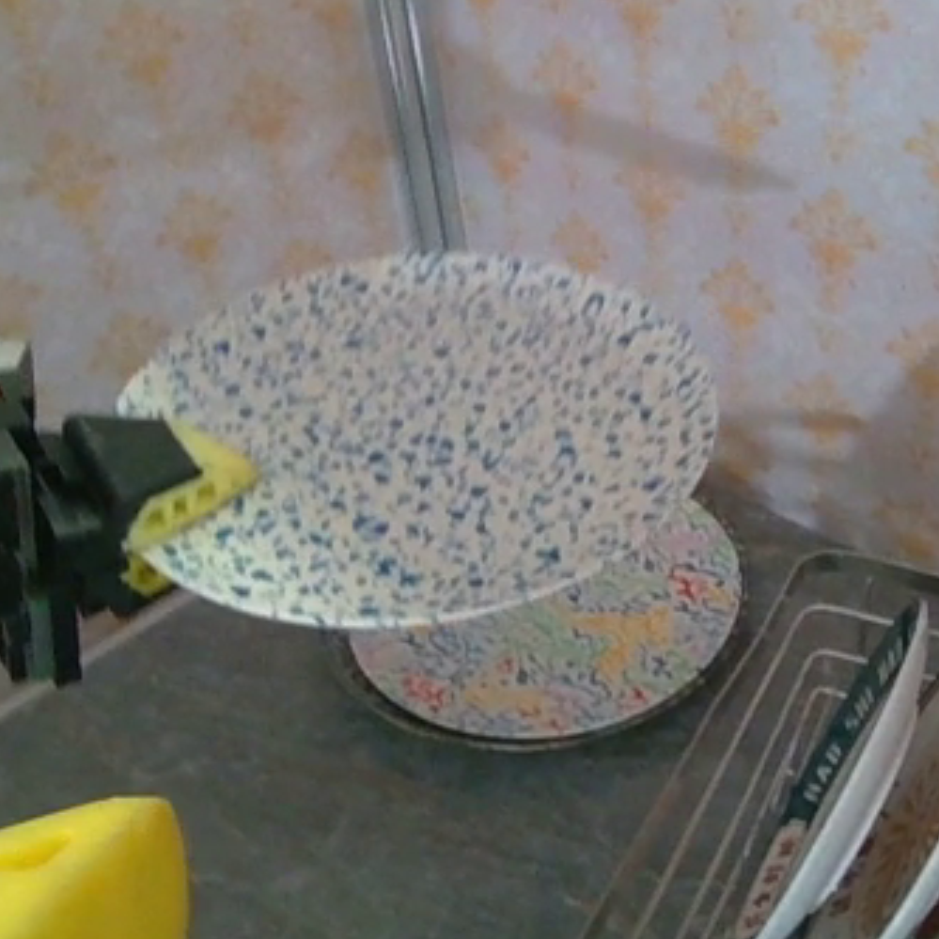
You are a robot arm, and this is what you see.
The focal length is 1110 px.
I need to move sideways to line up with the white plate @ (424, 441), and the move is 68 mm to the left.
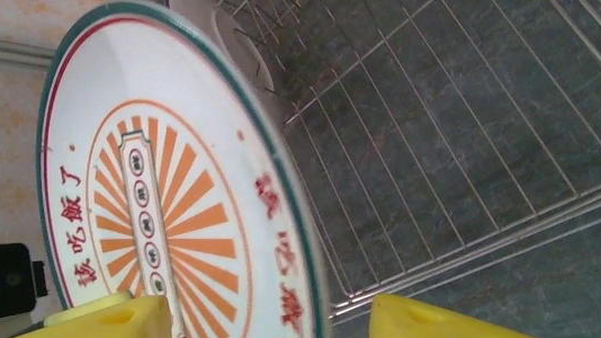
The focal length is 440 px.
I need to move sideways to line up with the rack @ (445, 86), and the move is 158 mm to the right.
